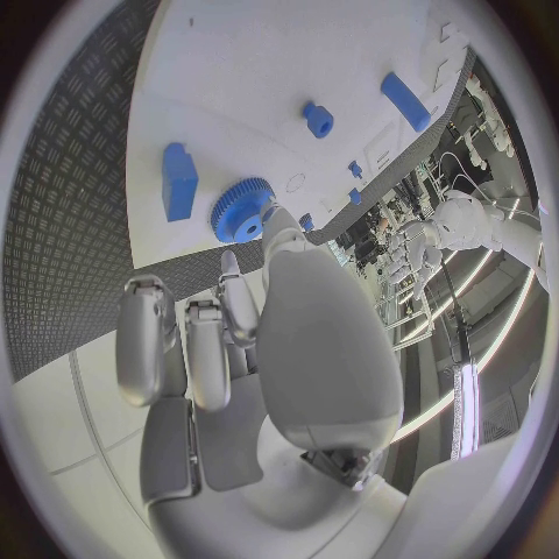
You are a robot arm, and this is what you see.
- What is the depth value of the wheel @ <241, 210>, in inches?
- It's 4.6 in away.
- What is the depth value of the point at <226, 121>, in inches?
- It's 2.5 in away.
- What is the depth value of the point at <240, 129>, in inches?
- It's 2.9 in away.
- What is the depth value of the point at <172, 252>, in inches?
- It's 5.2 in away.
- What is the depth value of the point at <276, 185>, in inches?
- It's 5.5 in away.
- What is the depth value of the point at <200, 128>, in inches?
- It's 2.4 in away.
